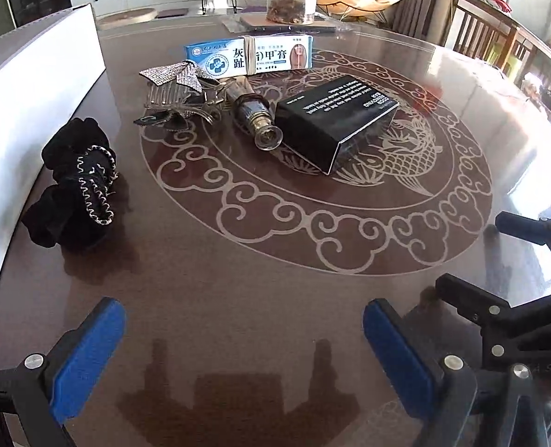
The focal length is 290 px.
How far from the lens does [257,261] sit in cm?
16.2

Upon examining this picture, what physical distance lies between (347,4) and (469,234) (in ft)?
6.124

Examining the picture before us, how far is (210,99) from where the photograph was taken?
0.197 metres

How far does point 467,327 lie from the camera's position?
0.149 meters

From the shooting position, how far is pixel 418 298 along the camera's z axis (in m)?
0.158

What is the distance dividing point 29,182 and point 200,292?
0.171 m

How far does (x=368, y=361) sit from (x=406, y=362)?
0.067 m

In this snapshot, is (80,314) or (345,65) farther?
(345,65)

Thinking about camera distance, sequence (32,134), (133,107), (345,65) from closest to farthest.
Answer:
(32,134) < (133,107) < (345,65)

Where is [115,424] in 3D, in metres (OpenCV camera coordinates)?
(-0.076, 0.102, 0.100)

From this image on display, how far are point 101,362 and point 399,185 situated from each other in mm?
220

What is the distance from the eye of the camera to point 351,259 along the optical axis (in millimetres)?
169

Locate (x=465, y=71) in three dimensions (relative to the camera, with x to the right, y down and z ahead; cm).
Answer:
(40.4, -30.6, 43.3)

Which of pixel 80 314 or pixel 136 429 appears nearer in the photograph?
pixel 136 429

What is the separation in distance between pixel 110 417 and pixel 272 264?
0.124 m

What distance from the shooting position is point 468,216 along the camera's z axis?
0.664ft

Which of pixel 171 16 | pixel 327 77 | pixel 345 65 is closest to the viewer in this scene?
pixel 327 77

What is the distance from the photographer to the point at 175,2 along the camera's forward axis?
191.0 cm

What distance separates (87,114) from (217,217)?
7.56 inches

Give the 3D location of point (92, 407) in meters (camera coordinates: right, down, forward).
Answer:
(-0.090, 0.097, 0.102)

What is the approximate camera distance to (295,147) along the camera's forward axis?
210 mm

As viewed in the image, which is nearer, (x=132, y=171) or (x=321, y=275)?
(x=321, y=275)

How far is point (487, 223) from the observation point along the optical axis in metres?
0.201
